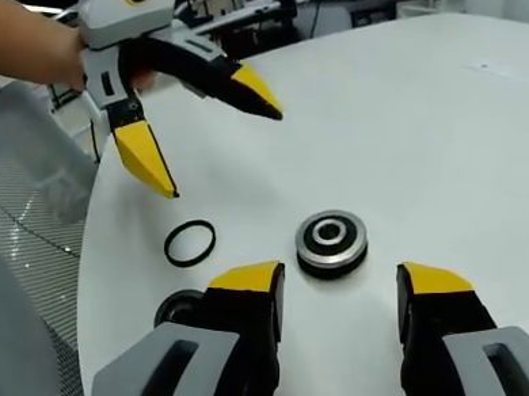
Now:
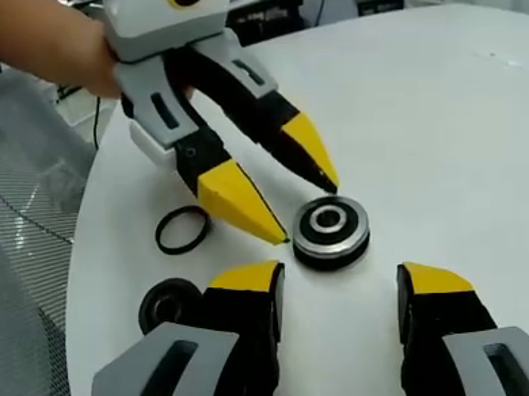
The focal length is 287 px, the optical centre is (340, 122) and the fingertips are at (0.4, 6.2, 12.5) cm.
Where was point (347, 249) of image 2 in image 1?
[347, 259]
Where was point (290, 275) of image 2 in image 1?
[292, 279]
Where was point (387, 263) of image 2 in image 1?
[385, 272]
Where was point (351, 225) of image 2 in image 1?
[351, 237]
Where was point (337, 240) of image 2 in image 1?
[337, 251]
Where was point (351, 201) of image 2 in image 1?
[351, 214]
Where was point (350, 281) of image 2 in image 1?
[350, 288]
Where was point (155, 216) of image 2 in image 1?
[163, 229]
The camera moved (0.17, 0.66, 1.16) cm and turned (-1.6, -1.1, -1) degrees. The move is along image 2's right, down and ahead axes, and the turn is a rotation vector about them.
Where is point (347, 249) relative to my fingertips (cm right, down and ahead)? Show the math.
Match in image 1: (347, 259)
Lens distortion: too large to triangulate
Depth ≈ 13.0 cm
Right of the camera ≈ 0.3 cm
Down from the camera ≈ 6.2 cm
From the fingertips = (right, down, depth) - fingertips = (0.3, 6.2, 13.0) - (0.4, 6.2, 12.5) = (-0.1, 0.0, 0.5) cm
Would the fingertips close on that exact spot? yes
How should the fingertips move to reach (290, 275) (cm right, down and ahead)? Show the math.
Match in image 1: (292, 279)
Lens distortion: too large to triangulate
Depth ≈ 13.6 cm
Right of the camera ≈ -2.7 cm
Down from the camera ≈ 8.2 cm
From the fingertips = (right, down, depth) - fingertips = (-2.7, 8.2, 13.6) - (0.4, 6.2, 12.5) = (-3.1, 2.0, 1.1) cm
Would the fingertips close on that exact spot? no
